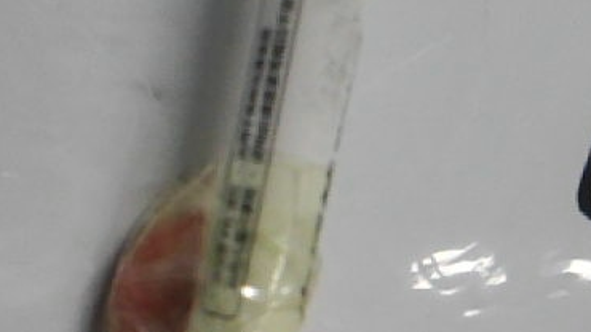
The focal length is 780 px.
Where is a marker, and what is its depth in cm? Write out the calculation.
Position in the image: (267, 189)
Endpoints: (196, 291), (303, 313)
Size in the image = sqrt((303 - 196)^2 + (313 - 291)^2) = 109 px
Real size: about 1.4 cm
Distance from the camera = focal length * real size / size in the image = 780 * 1.4 / 109 = 10.0 cm
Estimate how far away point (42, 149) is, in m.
0.110
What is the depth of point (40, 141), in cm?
11.0
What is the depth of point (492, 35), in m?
0.137
